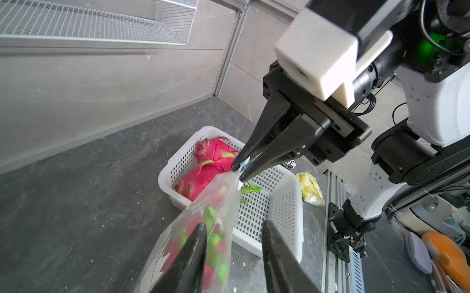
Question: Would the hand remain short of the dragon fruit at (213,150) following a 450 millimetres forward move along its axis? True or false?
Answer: False

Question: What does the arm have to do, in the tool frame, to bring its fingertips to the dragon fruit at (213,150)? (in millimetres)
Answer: left: 58, down: 136, forward: 325

